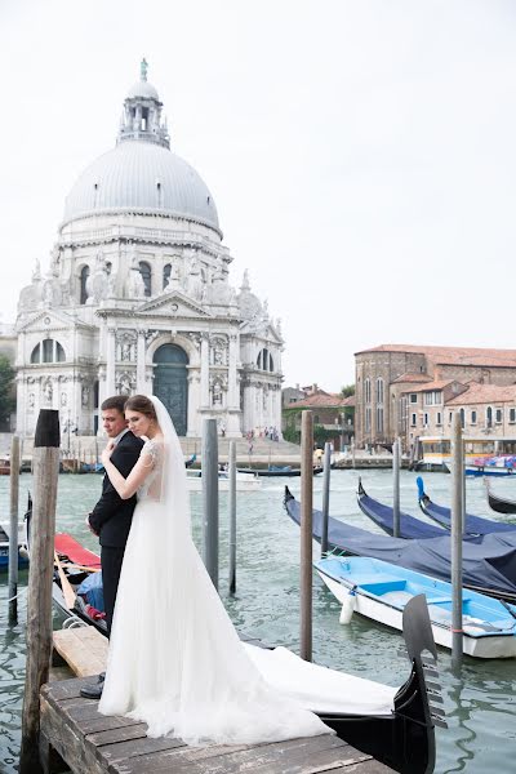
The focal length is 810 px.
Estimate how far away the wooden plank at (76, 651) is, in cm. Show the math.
Edge pixels: (52, 646), (107, 646)
Actual size ~ 30.1 cm
Size in the image = 107 - 52 = 55 px
Distance from the camera = focal length * actual size / size in the image = 810 * 30.1 / 55 = 443.3 cm
